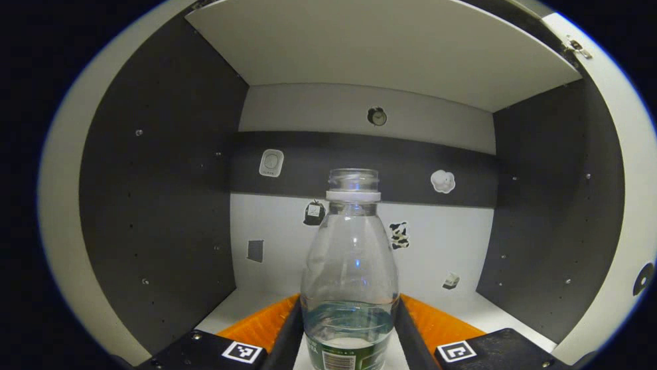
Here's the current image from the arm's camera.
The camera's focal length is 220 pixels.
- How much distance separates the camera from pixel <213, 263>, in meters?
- 0.267 meters
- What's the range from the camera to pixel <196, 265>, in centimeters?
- 22.3 centimeters
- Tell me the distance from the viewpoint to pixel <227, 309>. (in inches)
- 10.0 inches
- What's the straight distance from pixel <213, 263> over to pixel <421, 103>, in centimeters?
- 45.3 centimeters
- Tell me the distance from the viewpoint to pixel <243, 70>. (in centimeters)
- 27.9 centimeters
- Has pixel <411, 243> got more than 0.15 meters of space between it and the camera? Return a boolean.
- True
